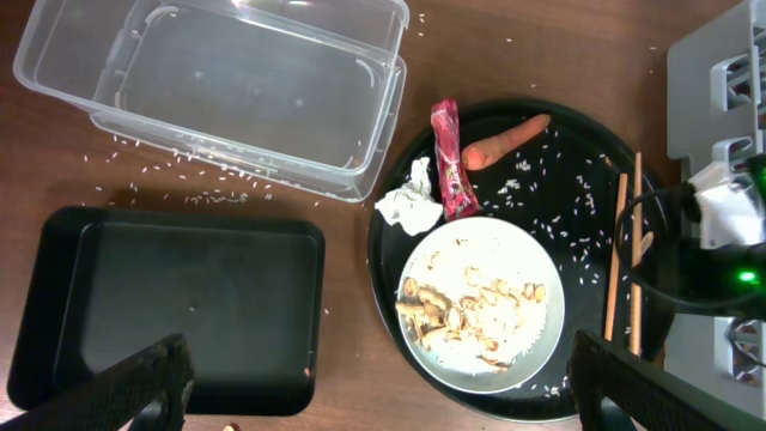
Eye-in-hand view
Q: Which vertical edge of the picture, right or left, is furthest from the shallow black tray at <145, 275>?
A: right
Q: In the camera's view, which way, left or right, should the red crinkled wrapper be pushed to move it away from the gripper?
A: right
